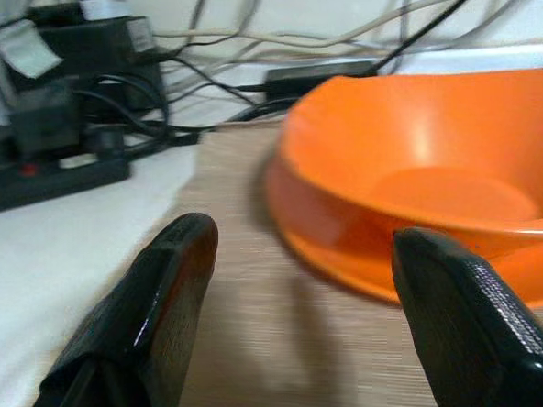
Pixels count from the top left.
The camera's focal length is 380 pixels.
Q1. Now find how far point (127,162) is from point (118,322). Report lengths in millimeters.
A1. About 281mm.

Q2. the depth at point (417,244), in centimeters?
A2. The camera is 8.7cm from point (417,244).

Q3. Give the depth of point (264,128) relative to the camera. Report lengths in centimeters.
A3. Depth: 33.4cm.

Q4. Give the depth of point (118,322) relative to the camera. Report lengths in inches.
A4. Roughly 2.4in from the viewpoint.

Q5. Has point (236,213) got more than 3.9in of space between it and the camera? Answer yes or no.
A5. yes

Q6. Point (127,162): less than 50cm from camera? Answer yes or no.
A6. yes

